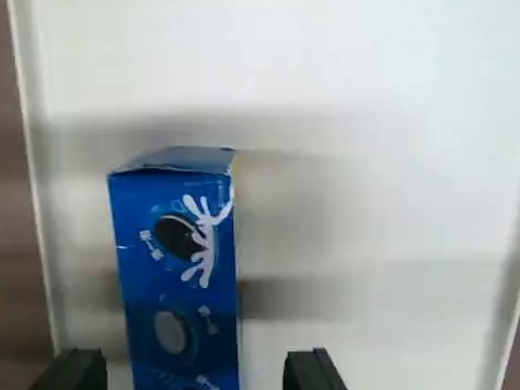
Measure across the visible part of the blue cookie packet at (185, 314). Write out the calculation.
True span ≈ 5.1 cm
Edges: (126, 317), (237, 313)
Span in the image = √((237 - 126)² + (317 - 313)²) = 111 px
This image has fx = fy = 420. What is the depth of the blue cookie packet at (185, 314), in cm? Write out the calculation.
Depth = focal length · true span / span in the image = 420 · 5.1 / 111 = 19.3 cm
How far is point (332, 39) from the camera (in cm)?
20.2
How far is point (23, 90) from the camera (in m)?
0.223
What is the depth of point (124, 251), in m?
0.182
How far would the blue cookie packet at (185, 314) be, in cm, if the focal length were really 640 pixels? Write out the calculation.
Depth = focal length · true span / span in the image = 640 · 5.1 / 111 = 29.4 cm
